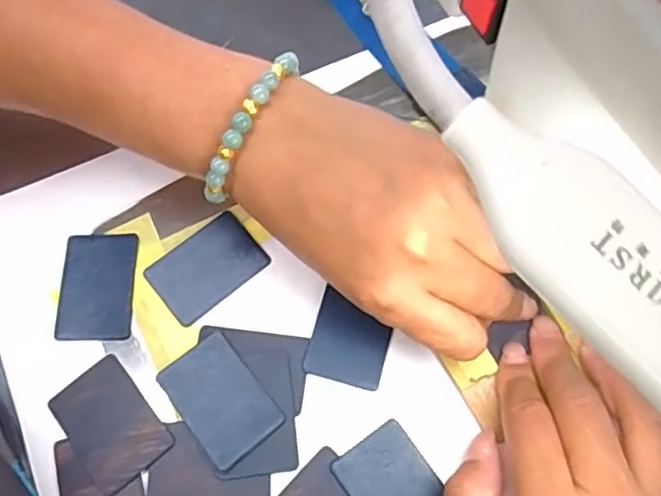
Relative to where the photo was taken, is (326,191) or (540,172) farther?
(326,191)

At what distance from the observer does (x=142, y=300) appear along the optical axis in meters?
0.286

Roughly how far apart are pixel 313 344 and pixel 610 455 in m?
0.126

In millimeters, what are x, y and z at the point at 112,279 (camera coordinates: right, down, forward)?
(-105, 15, 291)

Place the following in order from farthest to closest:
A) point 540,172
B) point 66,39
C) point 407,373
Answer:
point 407,373
point 66,39
point 540,172

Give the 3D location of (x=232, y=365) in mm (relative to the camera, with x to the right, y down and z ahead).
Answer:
(-44, 52, 273)

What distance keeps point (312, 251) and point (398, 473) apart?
103mm

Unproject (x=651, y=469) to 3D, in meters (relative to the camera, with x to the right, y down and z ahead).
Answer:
(0.110, 0.076, 0.212)

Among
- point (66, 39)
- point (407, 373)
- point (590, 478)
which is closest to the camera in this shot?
point (590, 478)

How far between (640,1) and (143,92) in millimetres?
177

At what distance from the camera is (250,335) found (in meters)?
0.280

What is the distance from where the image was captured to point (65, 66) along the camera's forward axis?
0.782 ft

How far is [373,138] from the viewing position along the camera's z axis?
222 millimetres

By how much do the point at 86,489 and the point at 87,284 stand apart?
0.301ft

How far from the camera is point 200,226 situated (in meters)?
0.298

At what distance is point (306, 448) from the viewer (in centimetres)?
26.3

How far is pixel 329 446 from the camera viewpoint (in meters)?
0.264

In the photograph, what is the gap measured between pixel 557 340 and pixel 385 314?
0.305ft

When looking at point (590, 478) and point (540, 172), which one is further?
point (590, 478)

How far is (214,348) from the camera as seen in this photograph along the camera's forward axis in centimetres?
27.6

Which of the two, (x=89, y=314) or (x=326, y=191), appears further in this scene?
(x=89, y=314)

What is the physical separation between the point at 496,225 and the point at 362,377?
0.542ft

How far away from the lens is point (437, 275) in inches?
8.51
